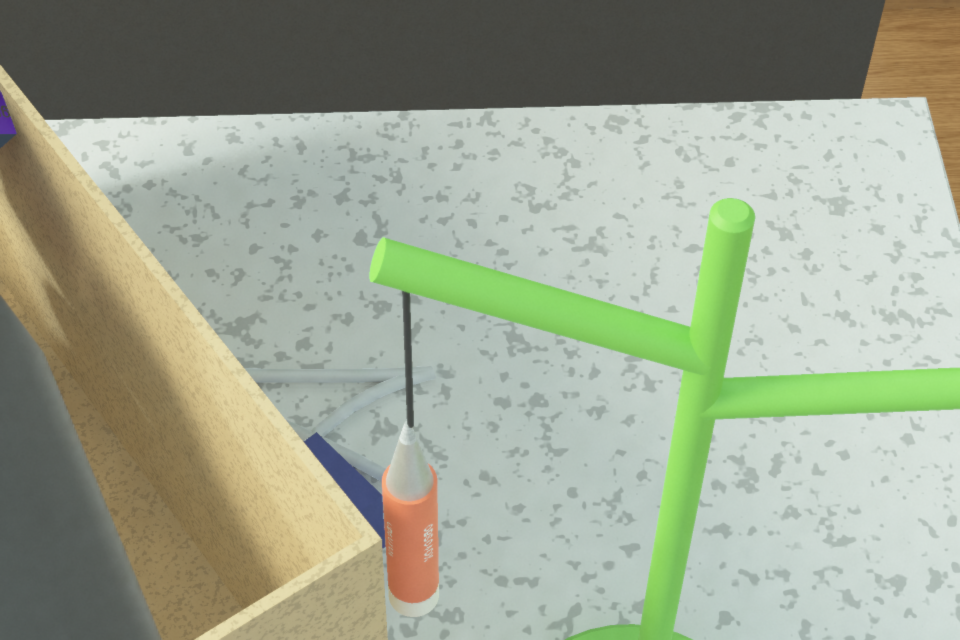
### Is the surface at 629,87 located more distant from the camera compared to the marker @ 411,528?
Yep.

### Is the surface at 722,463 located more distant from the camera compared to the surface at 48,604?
Yep.

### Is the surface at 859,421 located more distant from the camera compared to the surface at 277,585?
Yep.

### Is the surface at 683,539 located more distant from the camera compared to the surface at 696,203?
Nope.

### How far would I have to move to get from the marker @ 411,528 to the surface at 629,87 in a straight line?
About 63.2 cm.

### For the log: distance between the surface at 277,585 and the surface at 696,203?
About 35.4 cm.

